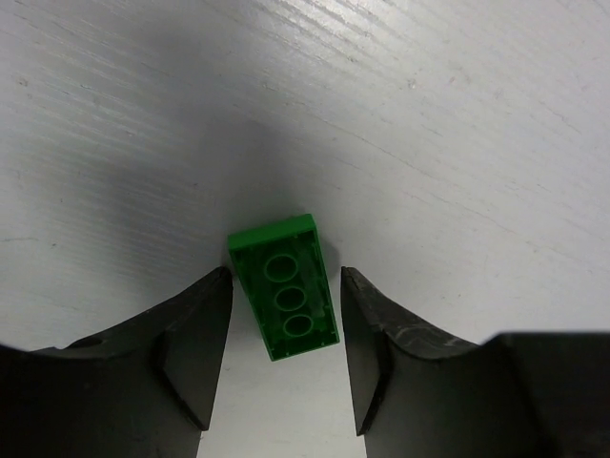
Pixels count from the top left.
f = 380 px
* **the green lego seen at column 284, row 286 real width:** 3.2 cm.
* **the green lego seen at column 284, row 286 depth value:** 14.6 cm.
